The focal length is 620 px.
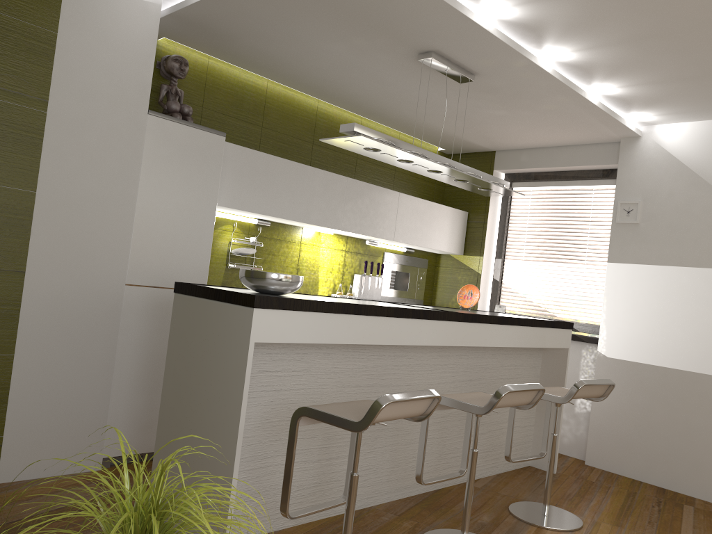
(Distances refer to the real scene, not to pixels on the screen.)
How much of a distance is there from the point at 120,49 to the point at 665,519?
4297mm

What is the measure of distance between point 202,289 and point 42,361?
1.11 metres

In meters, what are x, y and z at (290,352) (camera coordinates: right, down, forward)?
(-0.31, 0.41, 2.96)

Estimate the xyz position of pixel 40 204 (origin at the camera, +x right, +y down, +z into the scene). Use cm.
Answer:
(-163, -33, 319)

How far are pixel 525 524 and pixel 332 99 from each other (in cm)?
336

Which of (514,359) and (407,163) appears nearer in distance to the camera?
(407,163)

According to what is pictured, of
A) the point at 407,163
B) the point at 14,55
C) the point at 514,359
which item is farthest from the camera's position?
the point at 514,359

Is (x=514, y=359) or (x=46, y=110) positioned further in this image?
(x=514, y=359)

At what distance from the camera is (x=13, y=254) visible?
122 inches

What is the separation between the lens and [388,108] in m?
5.01

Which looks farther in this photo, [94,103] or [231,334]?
[94,103]

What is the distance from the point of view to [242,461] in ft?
9.20

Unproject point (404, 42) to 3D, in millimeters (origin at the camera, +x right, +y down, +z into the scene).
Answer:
(284, -1316, 3619)

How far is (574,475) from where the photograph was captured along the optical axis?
4617mm

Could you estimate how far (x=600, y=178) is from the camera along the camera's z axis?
17.7ft

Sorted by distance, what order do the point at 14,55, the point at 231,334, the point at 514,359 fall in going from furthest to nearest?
the point at 514,359 > the point at 14,55 > the point at 231,334

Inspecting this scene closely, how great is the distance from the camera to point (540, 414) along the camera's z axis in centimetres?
471

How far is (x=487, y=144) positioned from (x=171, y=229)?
10.6ft

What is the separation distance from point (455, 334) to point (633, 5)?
6.32ft

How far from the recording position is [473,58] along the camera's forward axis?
12.3 feet

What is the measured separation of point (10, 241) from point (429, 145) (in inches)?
160

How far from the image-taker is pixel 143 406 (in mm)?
3673

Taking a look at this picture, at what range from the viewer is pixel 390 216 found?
17.4ft
